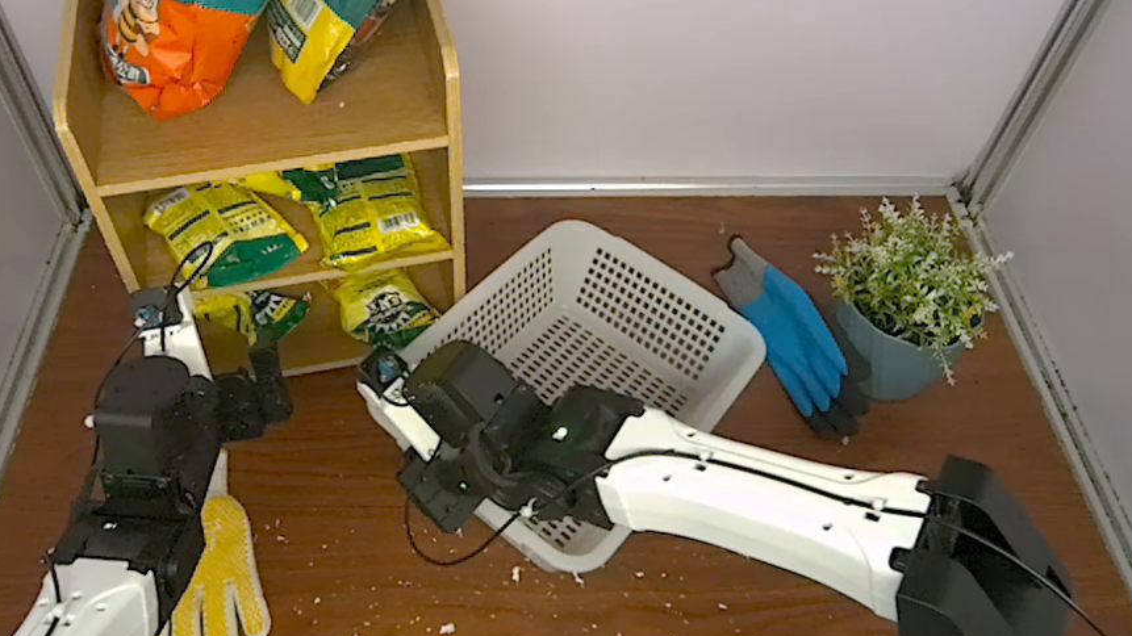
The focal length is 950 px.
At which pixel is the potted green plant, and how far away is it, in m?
(913, 293), 0.914 m
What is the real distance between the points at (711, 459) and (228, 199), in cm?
57.9
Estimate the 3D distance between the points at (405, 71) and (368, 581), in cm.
48.2
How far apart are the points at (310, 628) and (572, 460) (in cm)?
41.7
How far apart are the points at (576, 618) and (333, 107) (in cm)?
52.0
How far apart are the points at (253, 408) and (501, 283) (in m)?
0.319
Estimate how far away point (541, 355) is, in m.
1.052
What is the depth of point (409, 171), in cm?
100.4
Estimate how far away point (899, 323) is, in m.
0.923
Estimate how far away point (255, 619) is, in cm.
88.0
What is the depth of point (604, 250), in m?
1.047
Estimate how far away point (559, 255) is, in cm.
104.1
